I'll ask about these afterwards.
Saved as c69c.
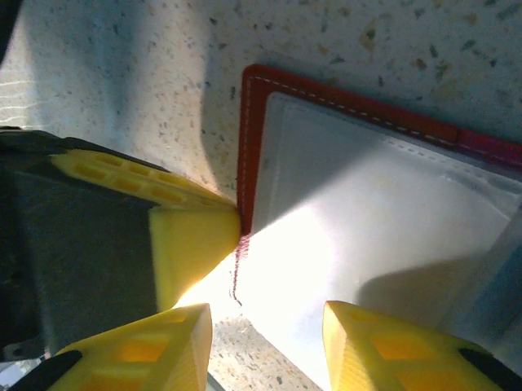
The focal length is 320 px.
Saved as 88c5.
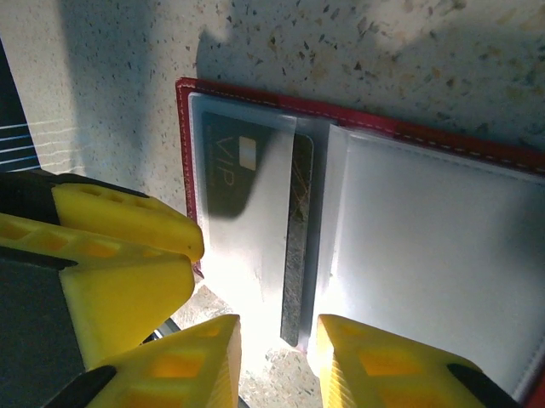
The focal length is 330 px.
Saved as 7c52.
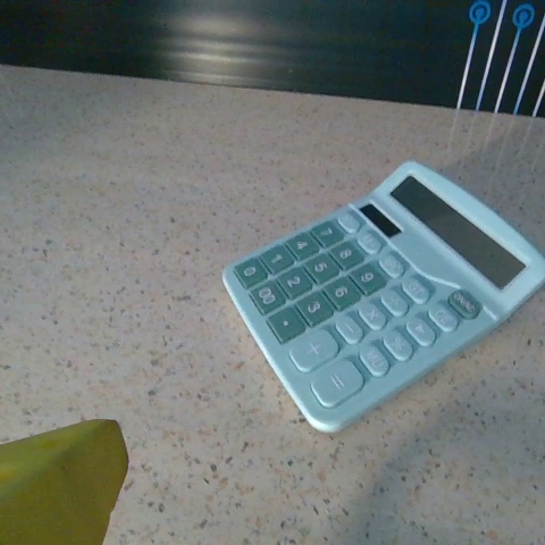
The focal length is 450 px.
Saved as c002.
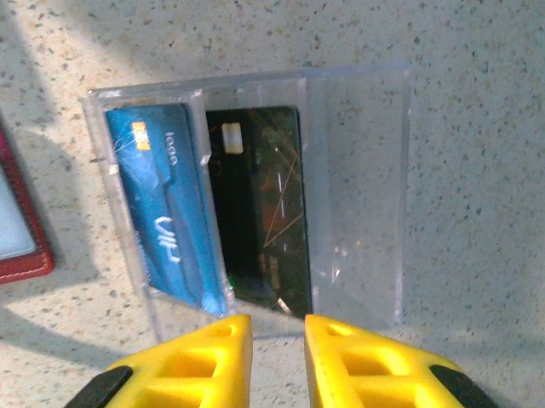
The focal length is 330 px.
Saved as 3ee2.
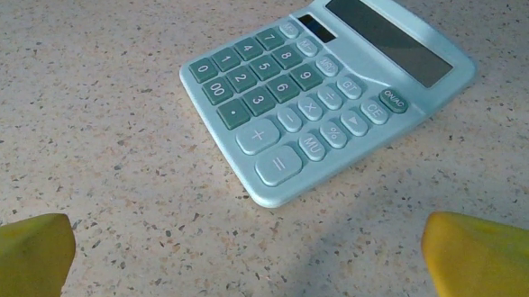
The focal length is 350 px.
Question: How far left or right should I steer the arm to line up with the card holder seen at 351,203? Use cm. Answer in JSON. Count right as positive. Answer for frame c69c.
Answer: {"right_cm": 2.2}

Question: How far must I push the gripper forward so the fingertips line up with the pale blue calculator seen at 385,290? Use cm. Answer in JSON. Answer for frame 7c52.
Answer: {"value_cm": 14.2}

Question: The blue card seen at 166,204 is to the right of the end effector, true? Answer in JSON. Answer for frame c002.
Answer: {"value": false}

